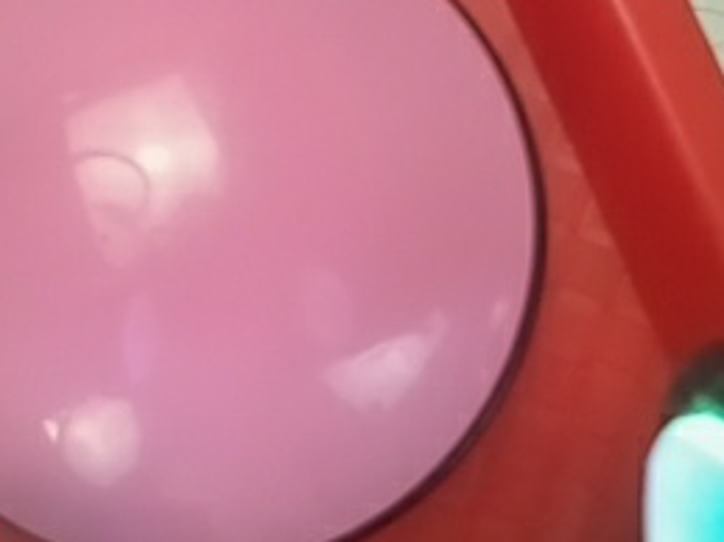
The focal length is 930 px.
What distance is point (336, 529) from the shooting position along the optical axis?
9.5cm

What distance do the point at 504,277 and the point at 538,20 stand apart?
4.8 centimetres

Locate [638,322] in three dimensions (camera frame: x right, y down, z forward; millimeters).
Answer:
(39, 7, 133)

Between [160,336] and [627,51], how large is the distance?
0.068m

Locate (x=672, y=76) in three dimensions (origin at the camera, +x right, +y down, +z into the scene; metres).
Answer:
(0.039, -0.024, 0.115)

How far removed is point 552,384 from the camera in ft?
0.433

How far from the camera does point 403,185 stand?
94mm

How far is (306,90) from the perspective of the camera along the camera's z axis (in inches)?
3.66

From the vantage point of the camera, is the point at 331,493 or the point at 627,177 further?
the point at 627,177

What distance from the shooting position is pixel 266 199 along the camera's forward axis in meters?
0.092

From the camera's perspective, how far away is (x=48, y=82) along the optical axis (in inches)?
3.56

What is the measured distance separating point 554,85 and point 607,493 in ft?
0.188

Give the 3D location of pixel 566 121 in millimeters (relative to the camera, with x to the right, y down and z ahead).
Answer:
(29, -21, 130)

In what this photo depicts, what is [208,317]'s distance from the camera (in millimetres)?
92

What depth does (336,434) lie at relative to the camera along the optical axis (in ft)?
0.309

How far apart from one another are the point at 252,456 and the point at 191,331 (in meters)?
0.014

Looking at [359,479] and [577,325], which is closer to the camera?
[359,479]

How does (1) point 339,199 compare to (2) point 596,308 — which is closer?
(1) point 339,199

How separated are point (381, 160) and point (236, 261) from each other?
0.058ft

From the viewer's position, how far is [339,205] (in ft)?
0.305
